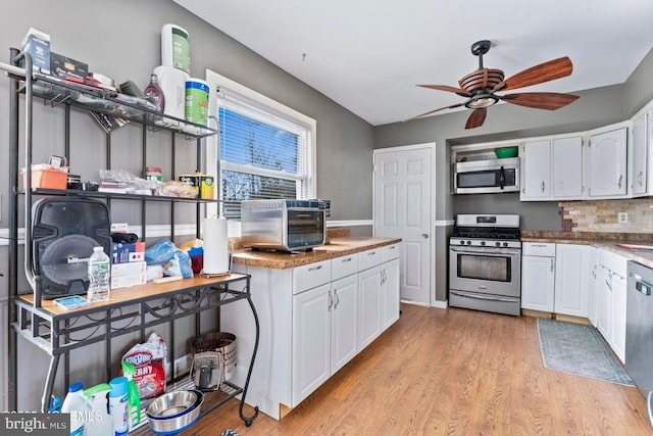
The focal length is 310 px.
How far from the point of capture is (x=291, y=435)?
1681mm

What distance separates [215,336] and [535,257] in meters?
3.53

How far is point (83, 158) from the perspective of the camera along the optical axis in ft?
5.02

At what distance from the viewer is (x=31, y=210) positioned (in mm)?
1189

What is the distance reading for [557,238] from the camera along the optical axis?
148 inches

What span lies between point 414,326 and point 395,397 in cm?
142

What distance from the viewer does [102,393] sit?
4.48ft

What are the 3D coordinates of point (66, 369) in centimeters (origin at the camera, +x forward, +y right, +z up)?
(140, -118, -69)

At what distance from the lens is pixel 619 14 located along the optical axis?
6.65ft

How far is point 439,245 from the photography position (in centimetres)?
406

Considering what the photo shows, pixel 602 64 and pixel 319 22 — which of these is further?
pixel 602 64

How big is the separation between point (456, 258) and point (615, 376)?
187 centimetres

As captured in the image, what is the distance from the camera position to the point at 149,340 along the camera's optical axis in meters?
1.73

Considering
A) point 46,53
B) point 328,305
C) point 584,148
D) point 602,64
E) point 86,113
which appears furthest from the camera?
point 584,148

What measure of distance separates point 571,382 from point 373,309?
1.48 meters

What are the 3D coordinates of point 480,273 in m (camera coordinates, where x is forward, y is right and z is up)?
(3.83, 1.91, -0.69)

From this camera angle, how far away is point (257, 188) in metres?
2.64

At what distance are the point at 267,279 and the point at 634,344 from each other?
2535 millimetres

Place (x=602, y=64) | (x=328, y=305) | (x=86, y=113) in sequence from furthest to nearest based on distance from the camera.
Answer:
(x=602, y=64)
(x=328, y=305)
(x=86, y=113)

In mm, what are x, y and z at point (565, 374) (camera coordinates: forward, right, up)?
(2314, 1802, -1176)

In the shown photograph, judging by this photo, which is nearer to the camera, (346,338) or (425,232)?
(346,338)

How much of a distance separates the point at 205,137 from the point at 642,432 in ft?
10.2

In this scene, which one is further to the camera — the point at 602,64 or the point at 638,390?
the point at 602,64
